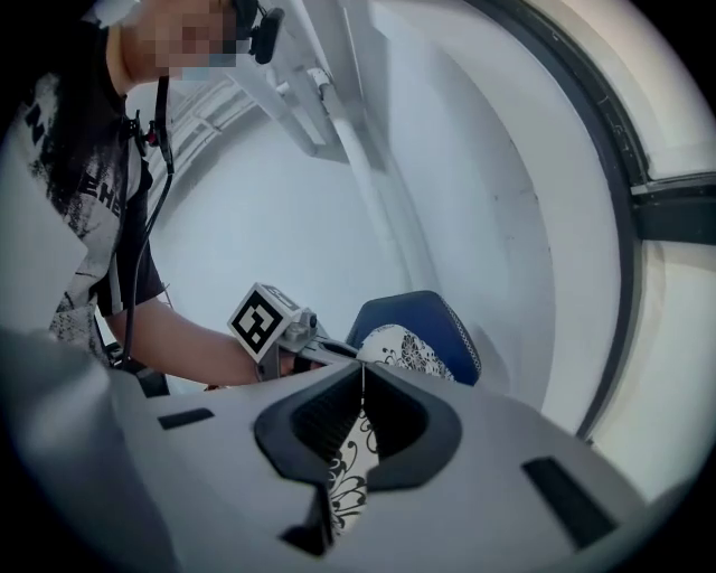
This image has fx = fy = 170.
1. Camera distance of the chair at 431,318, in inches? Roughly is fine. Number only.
17
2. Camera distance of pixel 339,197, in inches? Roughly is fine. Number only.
49
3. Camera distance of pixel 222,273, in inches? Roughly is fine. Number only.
60
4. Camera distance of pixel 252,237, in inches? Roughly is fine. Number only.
55
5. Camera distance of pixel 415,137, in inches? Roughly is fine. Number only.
18
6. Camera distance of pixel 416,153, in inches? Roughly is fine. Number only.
20
